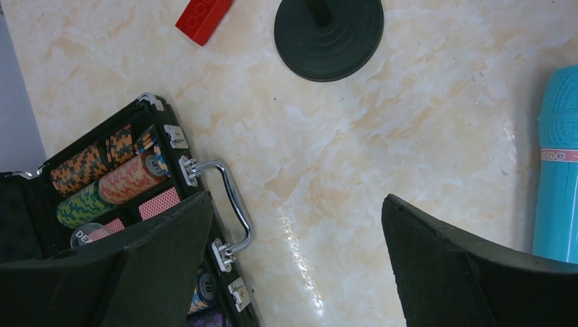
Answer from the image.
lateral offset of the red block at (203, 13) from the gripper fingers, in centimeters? 9.9 centimeters to the left
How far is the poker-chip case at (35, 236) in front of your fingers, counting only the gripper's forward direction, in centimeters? about 8.3 centimeters
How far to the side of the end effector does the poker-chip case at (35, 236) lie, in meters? 0.324 meters to the left
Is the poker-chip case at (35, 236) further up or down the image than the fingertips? down
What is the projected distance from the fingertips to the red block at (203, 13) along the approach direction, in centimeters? about 25.0 centimeters
